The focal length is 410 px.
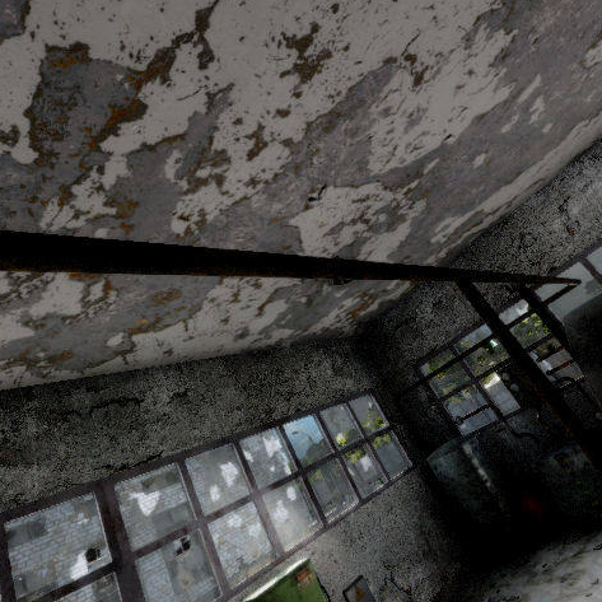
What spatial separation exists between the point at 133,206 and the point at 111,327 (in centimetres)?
260

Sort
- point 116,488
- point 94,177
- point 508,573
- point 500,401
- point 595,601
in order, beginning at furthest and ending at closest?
point 500,401 → point 116,488 → point 508,573 → point 595,601 → point 94,177

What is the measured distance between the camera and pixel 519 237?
10.5 m

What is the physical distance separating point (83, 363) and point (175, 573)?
34.8m

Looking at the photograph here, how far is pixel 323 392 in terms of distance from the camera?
36.1 ft

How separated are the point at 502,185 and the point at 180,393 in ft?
26.8

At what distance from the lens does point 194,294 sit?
672 centimetres

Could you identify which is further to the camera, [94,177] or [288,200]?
[288,200]

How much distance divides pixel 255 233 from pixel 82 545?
28090 millimetres

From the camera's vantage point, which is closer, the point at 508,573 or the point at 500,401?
the point at 508,573

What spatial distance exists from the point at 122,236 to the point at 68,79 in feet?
6.44

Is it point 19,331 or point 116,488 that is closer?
point 19,331

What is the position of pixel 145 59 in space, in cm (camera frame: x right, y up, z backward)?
(-127, 198, -331)

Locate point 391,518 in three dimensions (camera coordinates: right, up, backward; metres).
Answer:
(2.15, -5.17, -9.75)

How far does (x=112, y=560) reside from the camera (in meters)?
6.01

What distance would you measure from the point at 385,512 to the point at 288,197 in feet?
26.0

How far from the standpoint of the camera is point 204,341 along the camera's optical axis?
27.7 ft

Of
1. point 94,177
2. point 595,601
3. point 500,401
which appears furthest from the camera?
point 500,401

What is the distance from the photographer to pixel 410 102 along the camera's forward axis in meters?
5.26

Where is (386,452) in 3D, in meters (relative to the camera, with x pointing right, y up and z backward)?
(10.60, -18.81, -50.90)

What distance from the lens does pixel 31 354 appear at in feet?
19.6

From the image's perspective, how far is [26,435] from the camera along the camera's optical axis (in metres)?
6.24

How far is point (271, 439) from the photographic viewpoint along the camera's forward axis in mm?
38705
